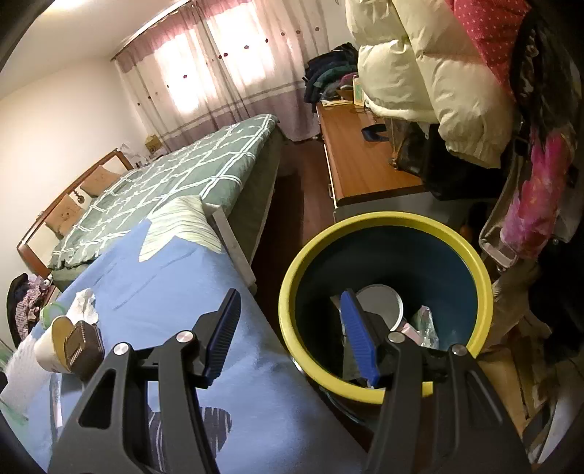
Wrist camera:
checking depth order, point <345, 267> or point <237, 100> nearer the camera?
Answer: Point <345, 267>
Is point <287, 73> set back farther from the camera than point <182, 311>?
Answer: Yes
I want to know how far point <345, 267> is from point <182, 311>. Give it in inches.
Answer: 8.5 inches
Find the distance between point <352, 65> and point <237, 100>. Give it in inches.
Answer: 59.4 inches
